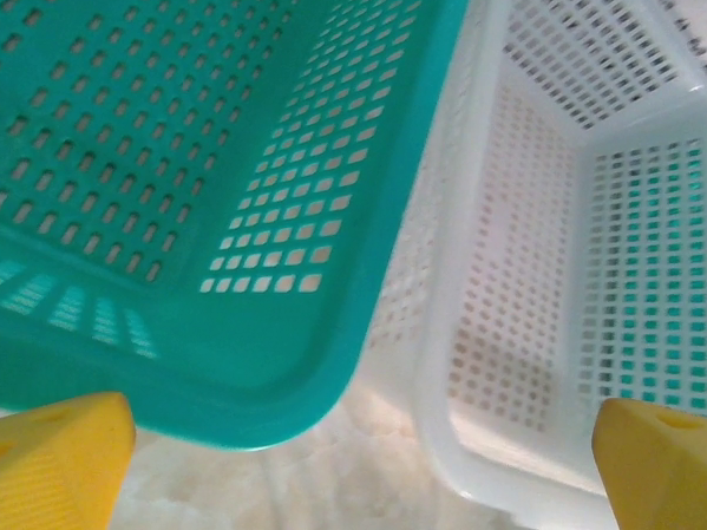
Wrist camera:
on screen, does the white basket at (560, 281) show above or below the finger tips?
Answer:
above
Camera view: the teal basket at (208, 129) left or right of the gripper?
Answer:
left
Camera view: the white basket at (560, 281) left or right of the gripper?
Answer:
right
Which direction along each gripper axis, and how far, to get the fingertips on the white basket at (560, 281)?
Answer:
right: 16.1 centimetres, down: 11.6 centimetres, forward: 26.0 centimetres
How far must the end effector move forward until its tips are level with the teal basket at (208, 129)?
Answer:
16.6 centimetres
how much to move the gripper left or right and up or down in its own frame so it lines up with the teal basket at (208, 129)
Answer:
left: 7.8 centimetres, up: 2.5 centimetres
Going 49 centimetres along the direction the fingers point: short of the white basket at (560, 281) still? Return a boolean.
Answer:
false
